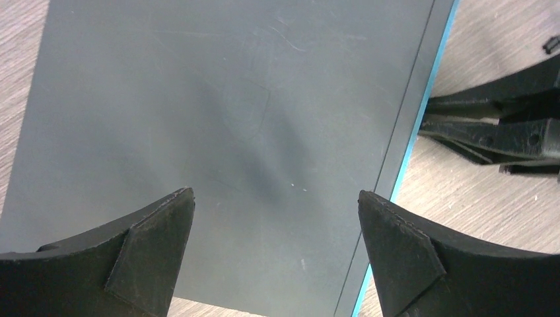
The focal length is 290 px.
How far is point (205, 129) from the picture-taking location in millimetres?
215

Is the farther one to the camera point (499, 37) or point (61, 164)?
point (499, 37)

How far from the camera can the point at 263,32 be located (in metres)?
0.212

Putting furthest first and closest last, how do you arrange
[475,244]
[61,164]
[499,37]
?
1. [499,37]
2. [61,164]
3. [475,244]

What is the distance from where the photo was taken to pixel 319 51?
8.55 inches

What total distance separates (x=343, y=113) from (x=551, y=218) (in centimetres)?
26.6

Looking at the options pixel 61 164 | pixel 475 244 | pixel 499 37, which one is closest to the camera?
pixel 475 244

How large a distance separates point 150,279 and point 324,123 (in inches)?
6.43

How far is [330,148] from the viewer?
225mm

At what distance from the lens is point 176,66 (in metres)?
0.209

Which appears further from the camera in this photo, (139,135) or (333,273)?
(333,273)

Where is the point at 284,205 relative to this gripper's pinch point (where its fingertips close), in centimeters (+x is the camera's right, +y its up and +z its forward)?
(0.6, -1.8, 7.7)

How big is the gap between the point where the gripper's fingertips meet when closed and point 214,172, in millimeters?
85

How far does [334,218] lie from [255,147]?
0.085m

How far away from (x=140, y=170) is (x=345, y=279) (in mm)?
185

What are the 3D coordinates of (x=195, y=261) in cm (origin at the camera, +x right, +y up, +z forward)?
(-6.7, -8.0, 22.5)

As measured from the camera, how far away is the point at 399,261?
9.9 cm

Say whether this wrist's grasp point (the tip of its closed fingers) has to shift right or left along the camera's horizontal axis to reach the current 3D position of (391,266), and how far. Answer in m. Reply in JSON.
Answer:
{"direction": "right", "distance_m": 0.044}

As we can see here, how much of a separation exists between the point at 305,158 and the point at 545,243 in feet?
0.939

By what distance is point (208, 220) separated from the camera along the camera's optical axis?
0.223 meters

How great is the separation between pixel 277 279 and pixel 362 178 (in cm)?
10.7

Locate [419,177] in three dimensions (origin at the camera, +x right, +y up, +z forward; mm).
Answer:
(137, -17, 280)

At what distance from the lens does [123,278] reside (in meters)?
0.082

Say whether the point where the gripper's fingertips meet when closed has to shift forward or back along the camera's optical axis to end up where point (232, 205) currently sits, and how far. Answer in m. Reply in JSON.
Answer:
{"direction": "forward", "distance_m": 0.074}

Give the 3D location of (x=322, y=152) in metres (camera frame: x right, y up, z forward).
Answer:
(0.034, 0.006, 0.225)

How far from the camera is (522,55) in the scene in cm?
27.6

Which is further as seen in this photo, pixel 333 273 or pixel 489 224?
pixel 489 224
